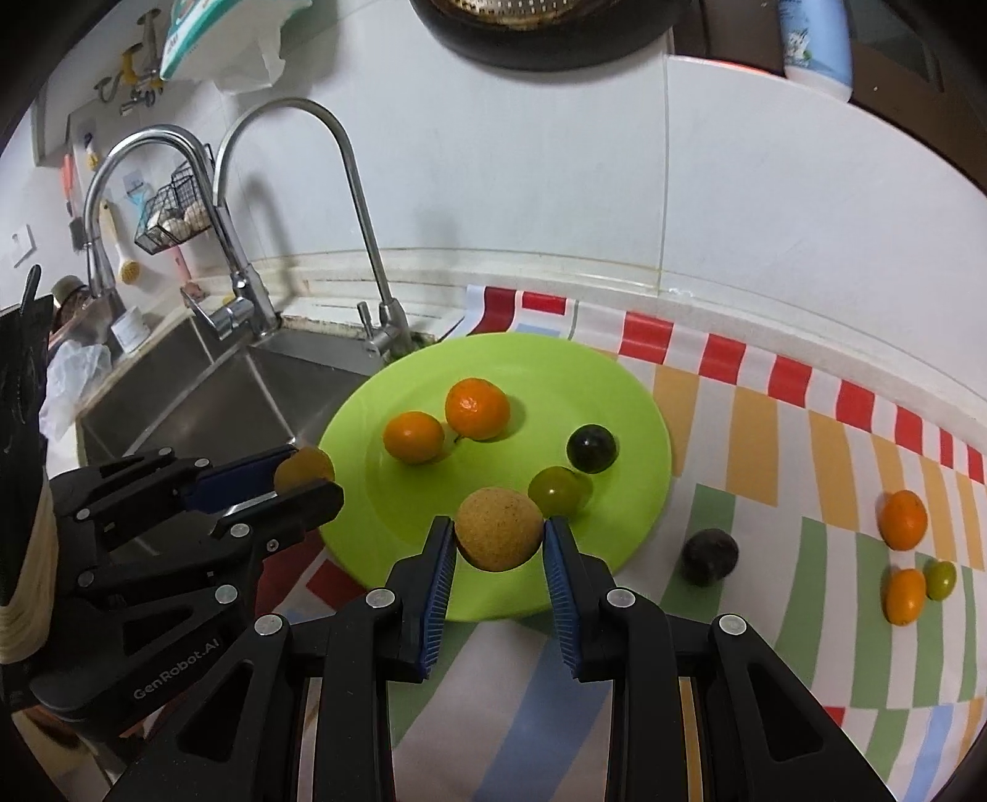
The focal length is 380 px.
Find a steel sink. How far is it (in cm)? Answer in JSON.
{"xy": [204, 395], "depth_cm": 38.9}
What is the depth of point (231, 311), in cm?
40.0
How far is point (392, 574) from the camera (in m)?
0.088
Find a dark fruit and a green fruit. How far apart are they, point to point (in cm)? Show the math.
Dark fruit: at (591, 448), depth ≈ 20.4 cm
Green fruit: at (558, 490), depth ≈ 18.6 cm
Gap in the image plane ≈ 2.9 cm
Depth gap = 20.4 - 18.6 = 1.8 cm
Total distance = √(gap in the image plane² + depth gap²) = √(2.9² + 1.8²) = 3.4 cm
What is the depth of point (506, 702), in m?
0.137
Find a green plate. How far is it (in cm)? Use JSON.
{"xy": [623, 395], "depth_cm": 24.3}
